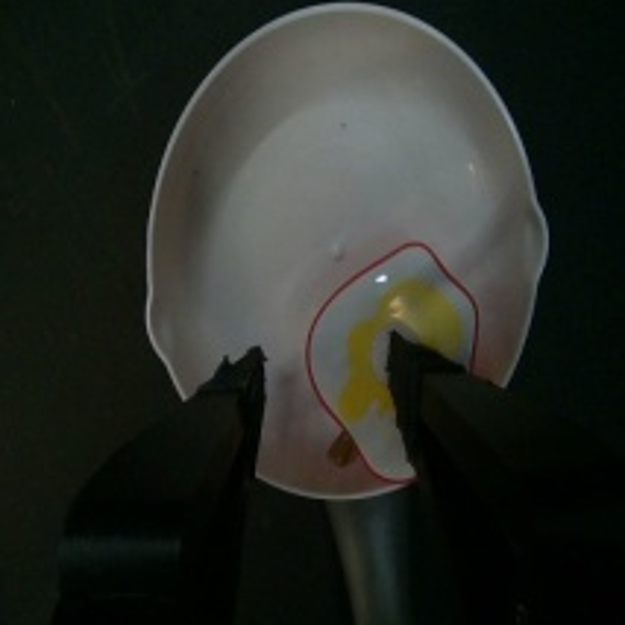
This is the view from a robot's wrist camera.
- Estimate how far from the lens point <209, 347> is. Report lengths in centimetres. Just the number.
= 15.9
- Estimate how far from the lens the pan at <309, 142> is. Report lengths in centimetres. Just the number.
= 15.2
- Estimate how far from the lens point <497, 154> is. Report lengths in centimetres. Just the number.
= 14.6
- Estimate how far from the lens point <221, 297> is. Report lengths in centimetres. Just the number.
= 16.0
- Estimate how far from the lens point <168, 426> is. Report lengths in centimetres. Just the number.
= 9.6
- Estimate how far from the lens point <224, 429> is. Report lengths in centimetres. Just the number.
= 9.6
